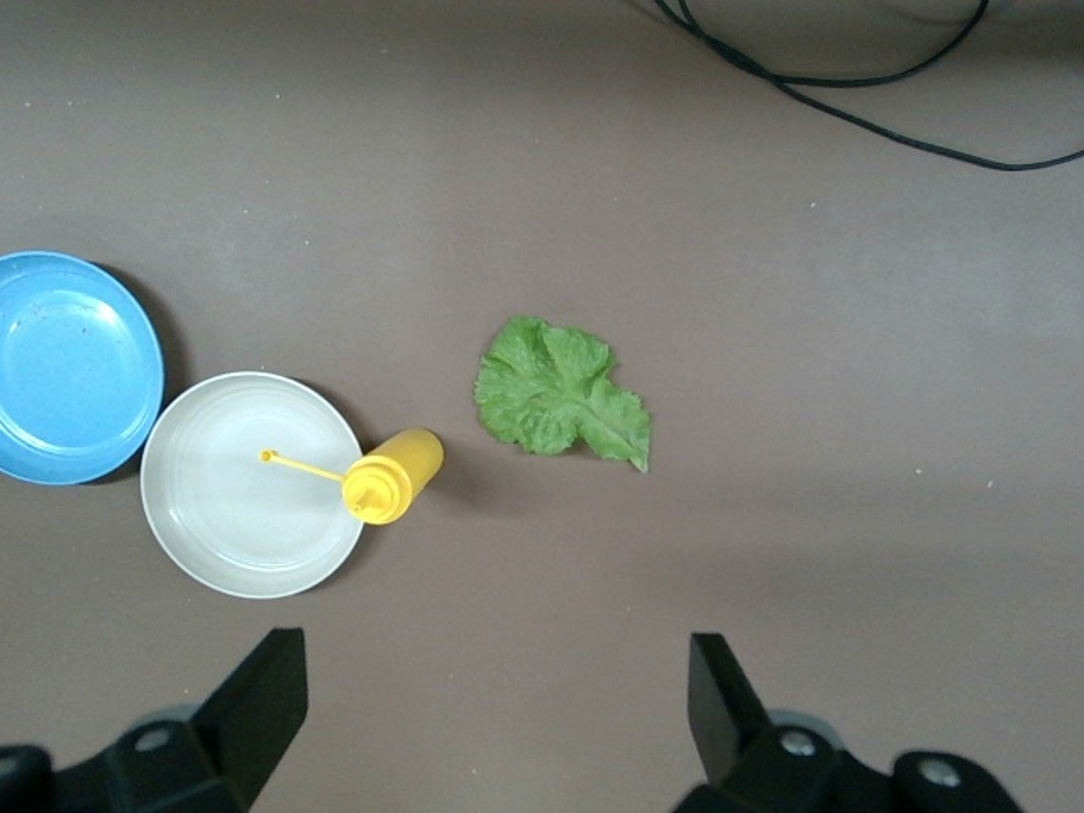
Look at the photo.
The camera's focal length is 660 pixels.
Estimate the distance that separates the blue plate at (80,354) and the leaf at (547,393). Use cm. Roughly is fine. Answer in a sentence. Answer: The Euclidean distance from the blue plate at (80,354) to the leaf at (547,393) measures 41 cm.
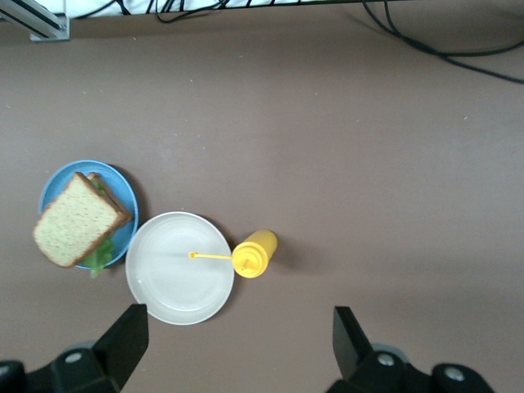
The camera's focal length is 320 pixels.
Estimate the distance that separates the sandwich at (74,231) and the blue plate at (110,175). Use cm. Roughly is fine. Answer in a sentence. Answer: The Euclidean distance from the sandwich at (74,231) to the blue plate at (110,175) measures 11 cm.
